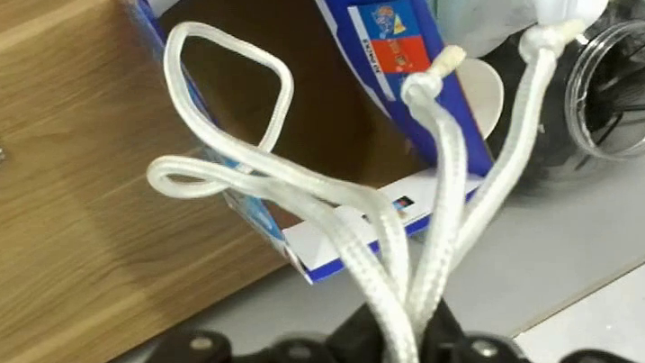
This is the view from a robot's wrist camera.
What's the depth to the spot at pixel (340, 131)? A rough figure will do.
26 in

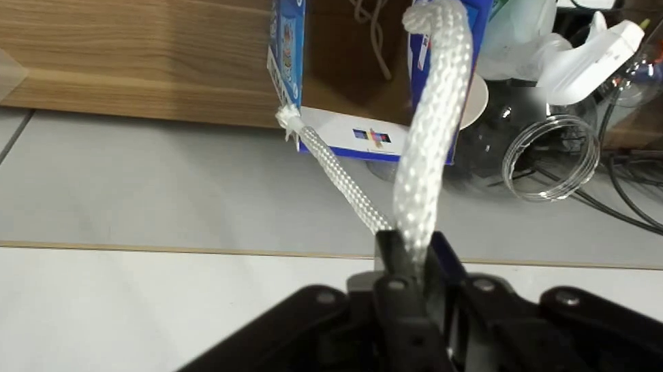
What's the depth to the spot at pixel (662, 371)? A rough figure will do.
4 in

